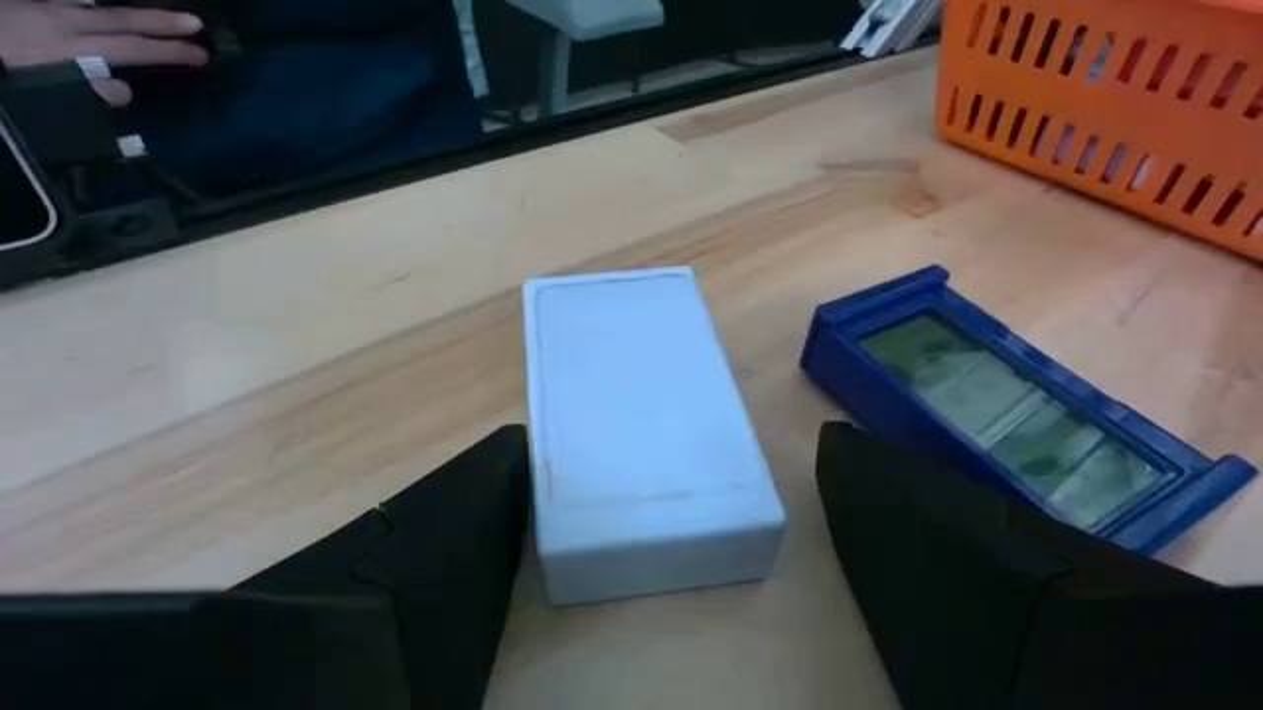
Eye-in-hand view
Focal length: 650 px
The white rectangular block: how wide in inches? 1.3 inches.
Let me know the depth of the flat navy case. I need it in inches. 4.2 inches.
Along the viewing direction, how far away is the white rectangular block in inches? 3.8 inches.
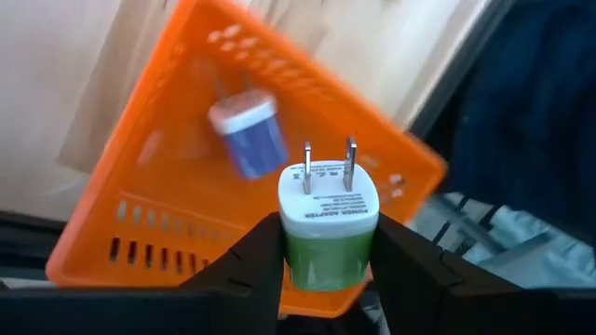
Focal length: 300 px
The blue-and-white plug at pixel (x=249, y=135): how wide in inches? 1.0 inches.
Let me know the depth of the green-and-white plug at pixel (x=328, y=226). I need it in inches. 3.2 inches.
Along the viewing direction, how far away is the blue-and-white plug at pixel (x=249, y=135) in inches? 5.2 inches.
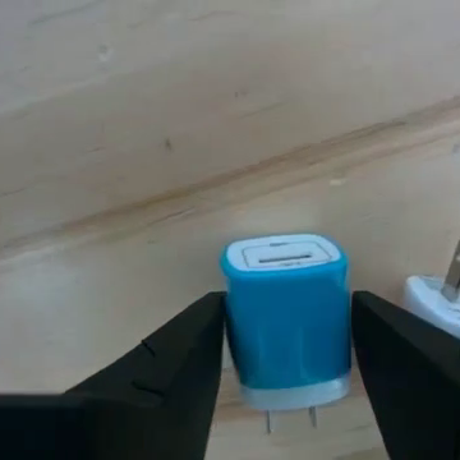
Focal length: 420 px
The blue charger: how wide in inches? 1.1 inches.
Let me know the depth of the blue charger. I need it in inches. 3.6 inches.
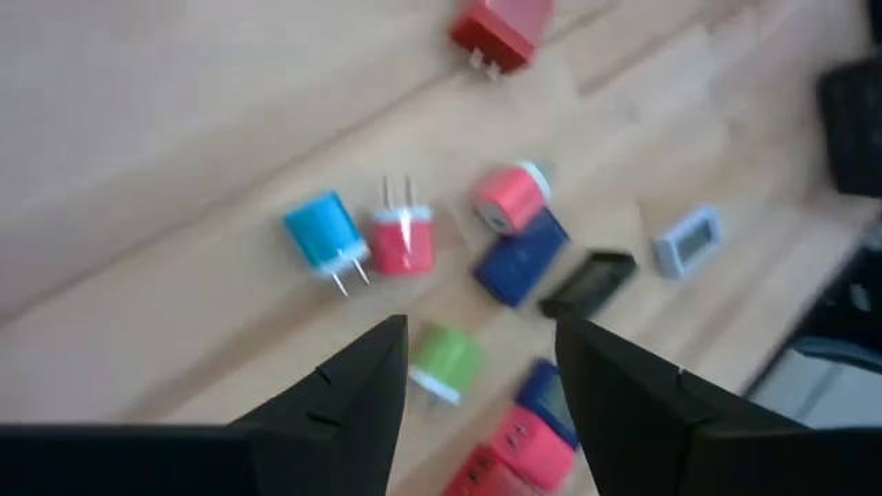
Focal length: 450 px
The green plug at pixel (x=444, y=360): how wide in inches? 1.4 inches.
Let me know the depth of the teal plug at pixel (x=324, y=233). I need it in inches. 8.0 inches.
